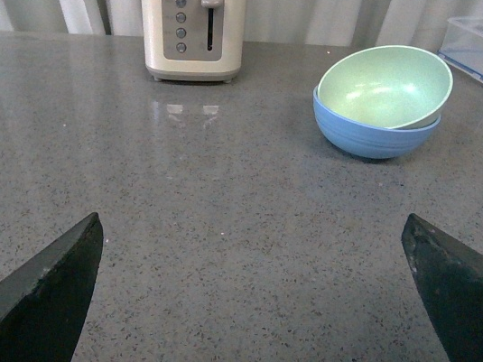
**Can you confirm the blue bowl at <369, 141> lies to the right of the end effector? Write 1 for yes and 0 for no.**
1

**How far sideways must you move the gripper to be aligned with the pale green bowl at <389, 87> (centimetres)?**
right 20.5 centimeters

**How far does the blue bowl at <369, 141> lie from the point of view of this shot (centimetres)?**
roughly 37.5 centimeters

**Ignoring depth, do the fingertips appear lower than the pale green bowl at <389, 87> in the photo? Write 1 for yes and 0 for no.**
1

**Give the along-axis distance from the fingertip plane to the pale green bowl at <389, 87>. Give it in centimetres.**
roughly 34.2 centimeters

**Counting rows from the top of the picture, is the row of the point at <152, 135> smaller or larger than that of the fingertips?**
smaller

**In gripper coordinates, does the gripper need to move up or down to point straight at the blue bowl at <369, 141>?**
down

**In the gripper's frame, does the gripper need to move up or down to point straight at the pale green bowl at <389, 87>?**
down

